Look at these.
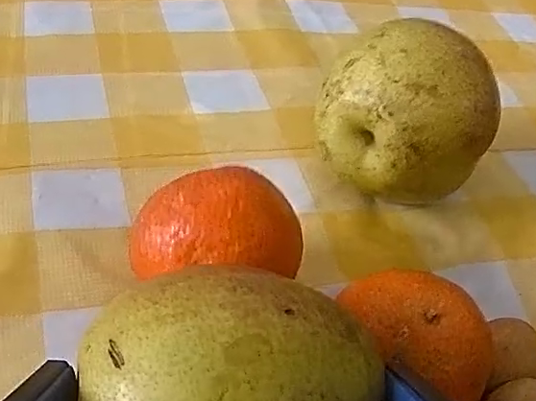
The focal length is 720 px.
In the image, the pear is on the right.
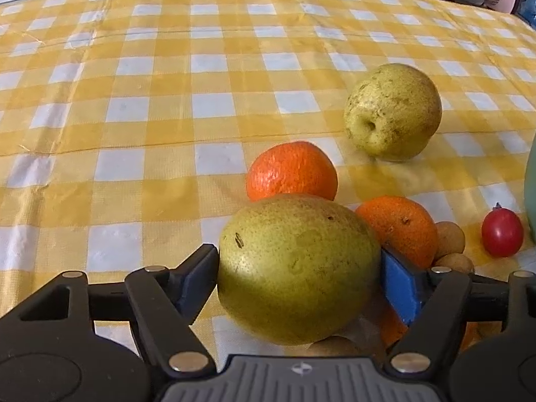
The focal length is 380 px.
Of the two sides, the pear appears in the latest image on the right.
